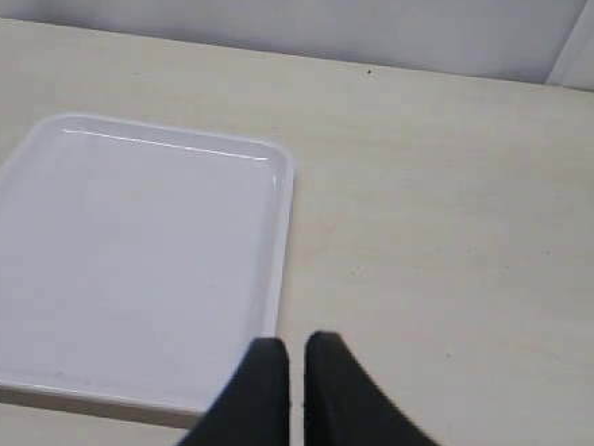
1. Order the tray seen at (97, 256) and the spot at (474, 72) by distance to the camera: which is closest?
the tray seen at (97, 256)
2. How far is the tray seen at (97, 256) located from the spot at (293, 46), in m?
about 0.377 m
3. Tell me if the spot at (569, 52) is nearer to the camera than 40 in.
yes
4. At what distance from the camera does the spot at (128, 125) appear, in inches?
about 20.4 in
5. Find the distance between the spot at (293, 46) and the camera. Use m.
about 0.697 m
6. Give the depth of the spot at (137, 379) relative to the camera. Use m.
about 0.333 m
